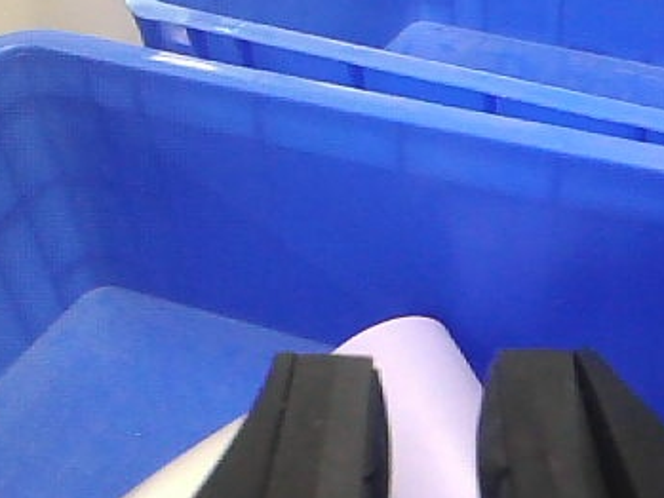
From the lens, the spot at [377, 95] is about 15.4in away.
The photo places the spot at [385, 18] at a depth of 28.0in.
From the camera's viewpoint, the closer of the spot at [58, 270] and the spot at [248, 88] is the spot at [248, 88].
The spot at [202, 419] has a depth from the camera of 18.7in.
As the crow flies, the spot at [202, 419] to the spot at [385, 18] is 14.4in.
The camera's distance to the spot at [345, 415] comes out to 3.9in.
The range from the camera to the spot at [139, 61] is 17.0in.
